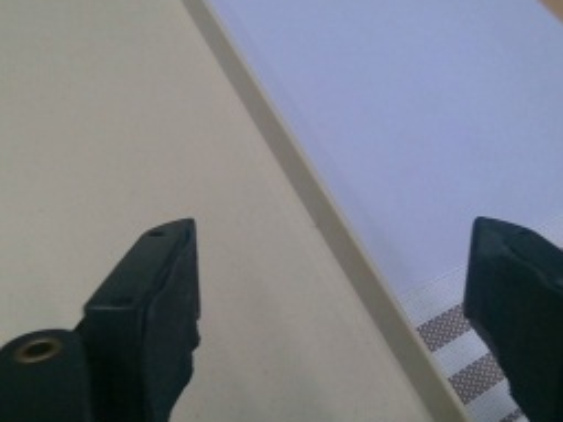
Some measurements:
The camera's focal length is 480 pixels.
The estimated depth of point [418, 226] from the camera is 8.7 in.
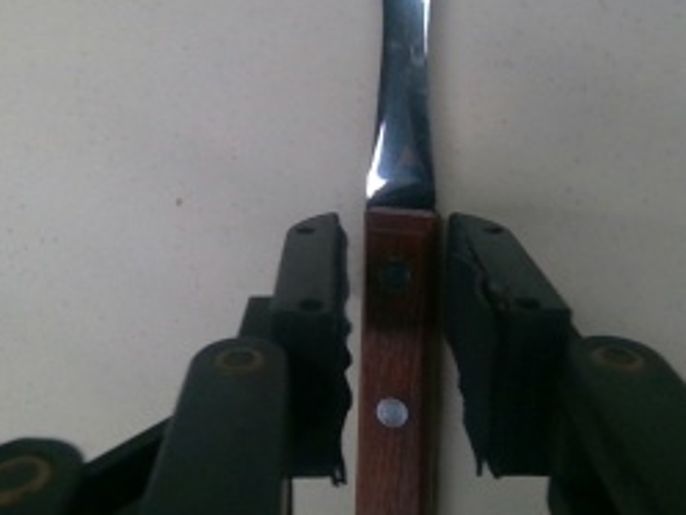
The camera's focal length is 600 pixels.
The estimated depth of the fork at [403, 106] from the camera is 4.1 in.
